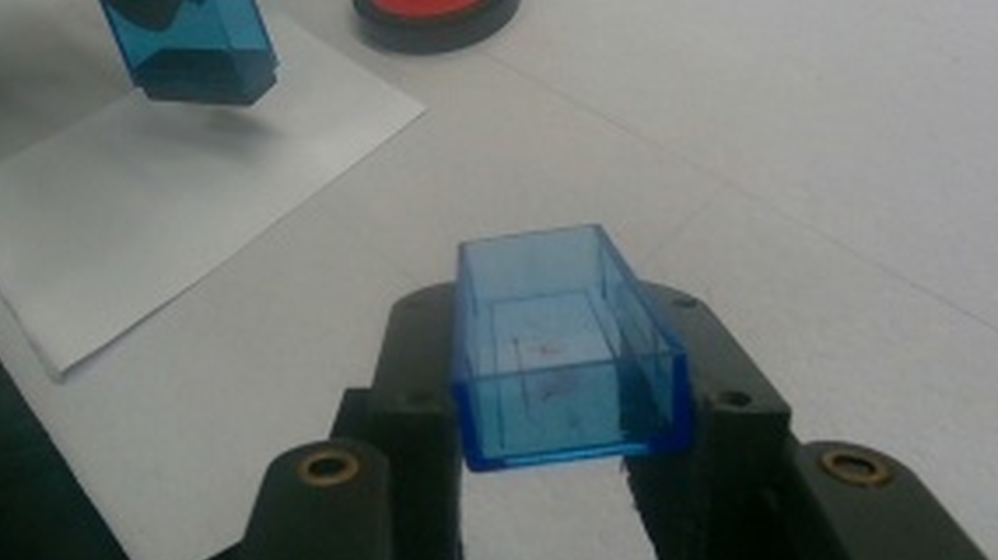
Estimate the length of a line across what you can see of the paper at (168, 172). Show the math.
True size ≈ 15.0 cm
Endpoints: (2, 288), (338, 55)
Apparent size = √((338 − 2)² + (288 − 55)²) = 409 px
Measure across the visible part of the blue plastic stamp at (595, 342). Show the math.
True size ≈ 2.4 cm
Endpoints: (453, 357), (672, 334)
Apparent size = √((672 − 453)² + (357 − 334)²) = 220 px
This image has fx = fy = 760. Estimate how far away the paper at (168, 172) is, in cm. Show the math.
Depth = focal length × true size ÷ apparent size = 760 × 15.0 ÷ 409 = 27.9 cm
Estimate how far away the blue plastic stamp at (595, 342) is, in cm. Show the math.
Depth = focal length × true size ÷ apparent size = 760 × 2.4 ÷ 220 = 8.3 cm
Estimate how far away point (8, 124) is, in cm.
31.0
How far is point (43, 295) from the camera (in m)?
0.252
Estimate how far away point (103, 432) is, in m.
0.219
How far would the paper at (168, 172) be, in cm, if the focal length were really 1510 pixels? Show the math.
Depth = focal length × true size ÷ apparent size = 1510 × 15.0 ÷ 409 = 55.4 cm
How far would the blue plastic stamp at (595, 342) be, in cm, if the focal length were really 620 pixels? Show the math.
Depth = focal length × true size ÷ apparent size = 620 × 2.4 ÷ 220 = 6.8 cm
